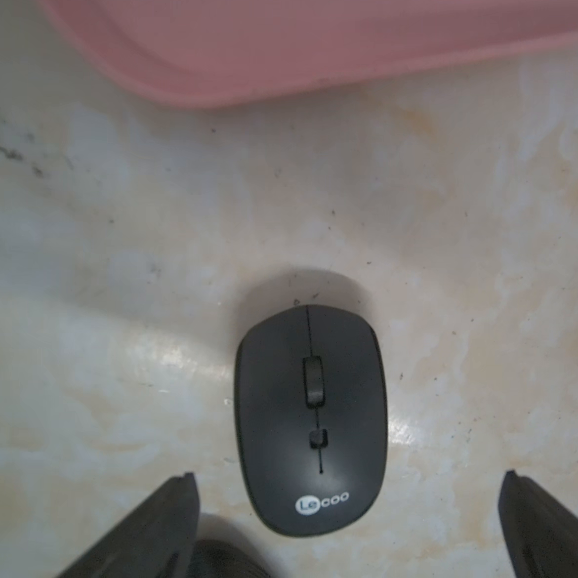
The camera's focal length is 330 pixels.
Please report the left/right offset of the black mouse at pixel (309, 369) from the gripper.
Left: 0.4 inches

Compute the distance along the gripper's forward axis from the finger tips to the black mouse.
1.2 inches

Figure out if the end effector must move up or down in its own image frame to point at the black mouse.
Up

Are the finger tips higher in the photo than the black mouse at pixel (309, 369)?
No

